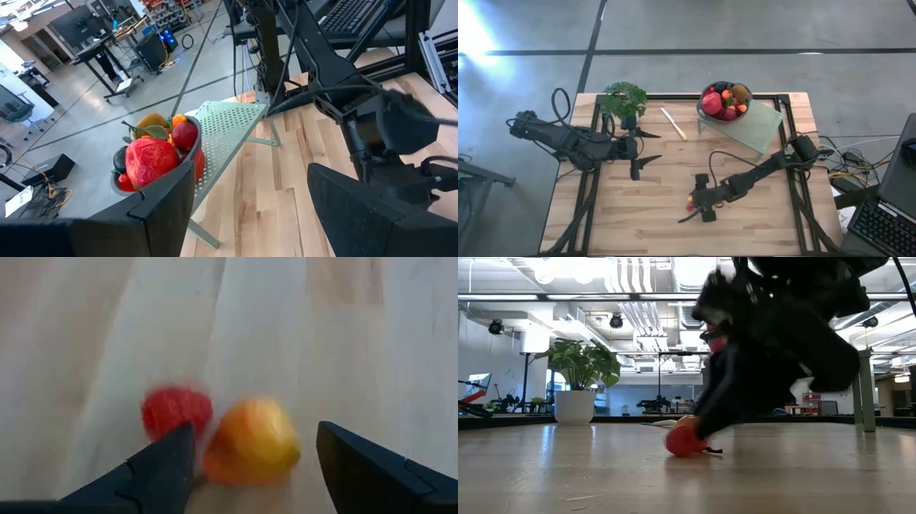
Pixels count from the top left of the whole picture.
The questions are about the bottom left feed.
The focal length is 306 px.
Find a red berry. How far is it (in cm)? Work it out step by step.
Pixel: (175, 411)
Opposite edges: (142, 415), (211, 408)
Span in the image = sqrt((211 - 142)^2 + (415 - 408)^2) = 69 px
Real span: about 2.5 cm
Distance from the camera = focal length * real span / span in the image = 306 * 2.5 / 69 = 11.1 cm
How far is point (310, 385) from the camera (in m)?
0.136
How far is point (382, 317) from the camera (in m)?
0.155
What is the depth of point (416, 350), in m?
0.149
